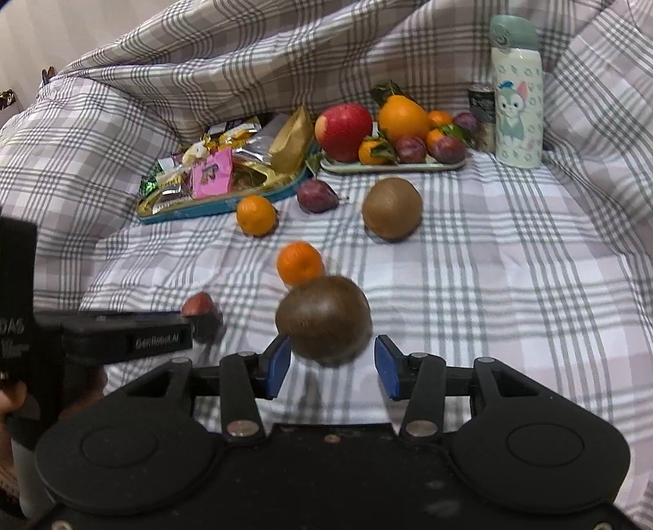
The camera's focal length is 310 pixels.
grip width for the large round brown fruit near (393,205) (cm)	5.6
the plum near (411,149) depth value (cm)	32.5
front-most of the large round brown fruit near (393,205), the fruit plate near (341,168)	large round brown fruit
